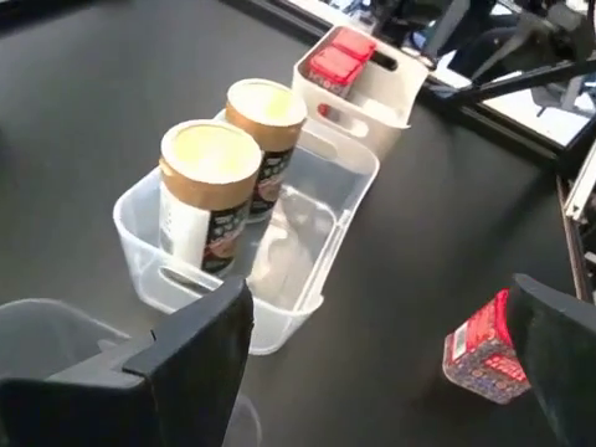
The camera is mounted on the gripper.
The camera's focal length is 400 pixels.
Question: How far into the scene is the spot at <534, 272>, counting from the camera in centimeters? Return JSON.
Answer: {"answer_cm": 46.1}

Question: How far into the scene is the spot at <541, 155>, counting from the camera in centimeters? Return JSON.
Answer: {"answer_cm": 65.0}

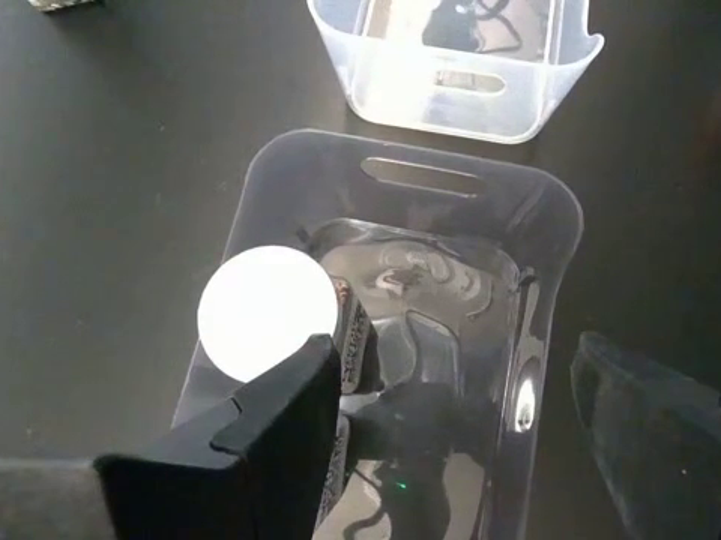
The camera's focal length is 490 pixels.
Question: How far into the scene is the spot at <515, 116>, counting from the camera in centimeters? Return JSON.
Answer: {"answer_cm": 26.9}

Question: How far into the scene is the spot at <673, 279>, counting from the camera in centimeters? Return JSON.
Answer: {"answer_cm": 27.1}

